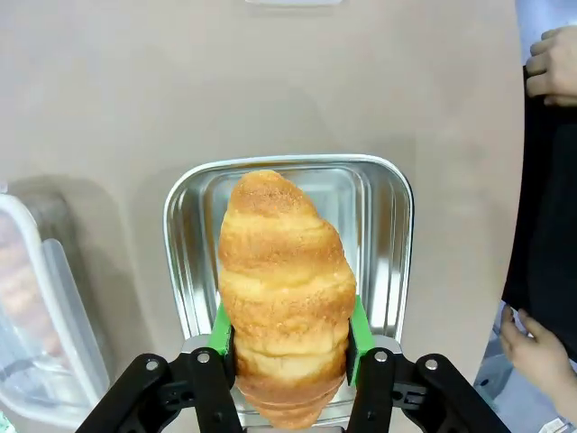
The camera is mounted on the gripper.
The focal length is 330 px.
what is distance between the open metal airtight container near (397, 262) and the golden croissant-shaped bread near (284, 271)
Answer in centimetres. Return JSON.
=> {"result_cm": 9.7}
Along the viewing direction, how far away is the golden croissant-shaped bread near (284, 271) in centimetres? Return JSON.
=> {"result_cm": 10.9}
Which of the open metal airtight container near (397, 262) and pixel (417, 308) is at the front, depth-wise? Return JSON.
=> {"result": "open metal airtight container near (397, 262)"}
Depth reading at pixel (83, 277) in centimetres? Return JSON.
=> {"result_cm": 21.2}
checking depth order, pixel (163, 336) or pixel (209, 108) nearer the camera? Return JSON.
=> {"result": "pixel (209, 108)"}
